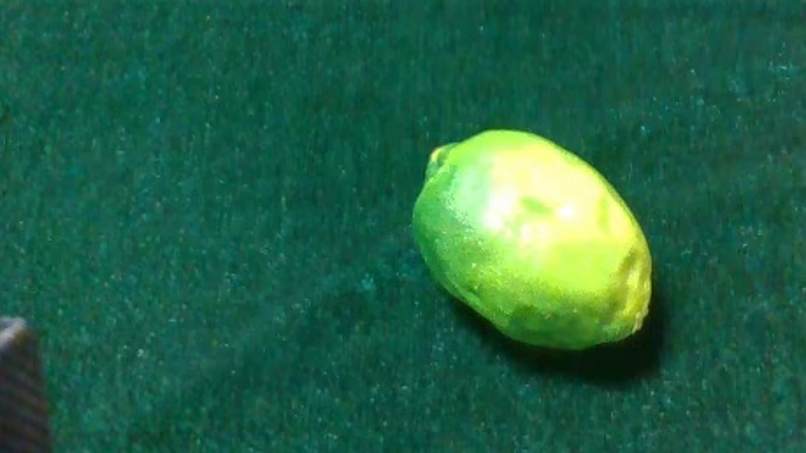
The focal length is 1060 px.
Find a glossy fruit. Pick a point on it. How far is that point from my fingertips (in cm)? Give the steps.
Where the fingertips would meet: at (466, 388), depth ~ 12.4 cm
Glossy fruit: at (529, 237), depth ~ 33.2 cm
Forward = object depth - fingertip depth = 33.2 - 12.4 = 20.8 cm
Right of the fingertips ~ 2.5 cm
Down from the fingertips ~ 0.4 cm
Total distance = sqrt(forward**2 + right**2 + down**2) = sqrt(20.8**2 + 2.5**2 + 0.4**2) = 21.0 cm
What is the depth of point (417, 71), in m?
0.435
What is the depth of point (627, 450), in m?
0.355
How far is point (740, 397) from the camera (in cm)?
36.3
